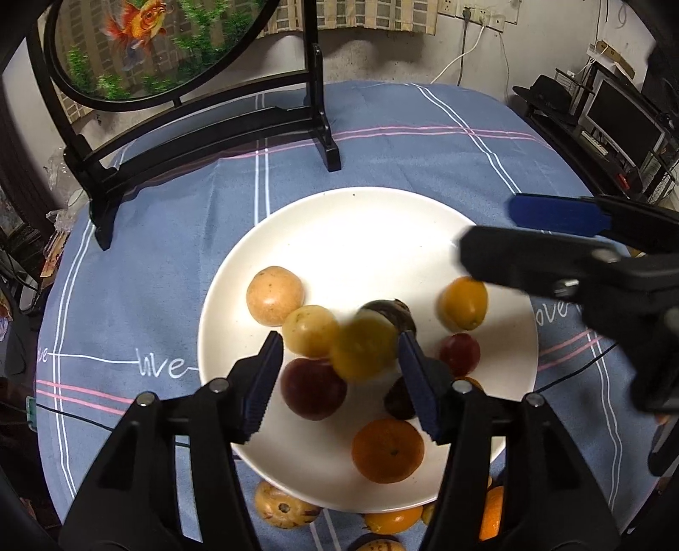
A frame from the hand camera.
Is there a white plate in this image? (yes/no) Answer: Yes
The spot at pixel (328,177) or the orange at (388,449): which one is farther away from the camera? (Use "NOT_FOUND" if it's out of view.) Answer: The spot at pixel (328,177)
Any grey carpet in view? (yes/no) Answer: No
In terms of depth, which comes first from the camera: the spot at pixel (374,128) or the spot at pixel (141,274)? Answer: The spot at pixel (141,274)
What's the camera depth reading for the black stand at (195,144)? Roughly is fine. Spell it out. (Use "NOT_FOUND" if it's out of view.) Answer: Eleven inches
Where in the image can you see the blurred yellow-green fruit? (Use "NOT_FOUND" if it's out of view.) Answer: (363,349)
